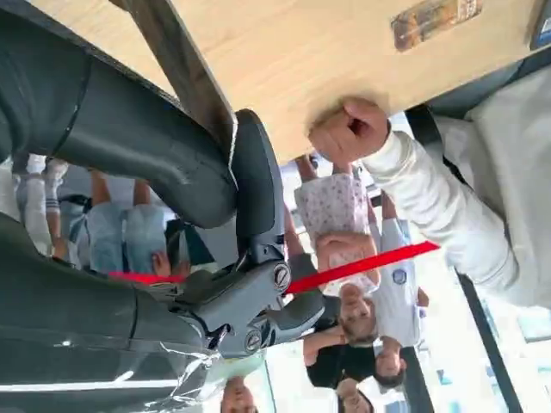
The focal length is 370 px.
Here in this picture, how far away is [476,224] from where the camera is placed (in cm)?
74.9

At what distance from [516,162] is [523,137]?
0.177 feet

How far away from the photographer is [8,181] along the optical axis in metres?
1.64

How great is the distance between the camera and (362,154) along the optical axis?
0.55 meters

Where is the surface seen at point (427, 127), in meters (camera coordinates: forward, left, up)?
(0.878, -0.348, 0.182)

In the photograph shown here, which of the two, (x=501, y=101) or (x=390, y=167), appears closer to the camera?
(x=390, y=167)

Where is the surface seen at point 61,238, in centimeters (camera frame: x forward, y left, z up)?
(182.0, 108.7, -16.4)

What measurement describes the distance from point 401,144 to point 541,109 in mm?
416

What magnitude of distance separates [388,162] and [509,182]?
0.38 metres

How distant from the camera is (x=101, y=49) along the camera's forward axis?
12.50 inches

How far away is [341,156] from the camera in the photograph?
21.20 inches

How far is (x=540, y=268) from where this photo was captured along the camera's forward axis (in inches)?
31.01

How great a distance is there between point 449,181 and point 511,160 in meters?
0.21

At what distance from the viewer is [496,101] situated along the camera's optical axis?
2.725 feet

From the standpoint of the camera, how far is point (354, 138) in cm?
51.9

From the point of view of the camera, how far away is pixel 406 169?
61.7cm

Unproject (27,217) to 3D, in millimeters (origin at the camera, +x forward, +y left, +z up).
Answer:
(1593, 1113, -48)

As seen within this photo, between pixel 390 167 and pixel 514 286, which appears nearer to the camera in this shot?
pixel 390 167

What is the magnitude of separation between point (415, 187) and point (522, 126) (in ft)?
1.14

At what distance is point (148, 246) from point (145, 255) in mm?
40
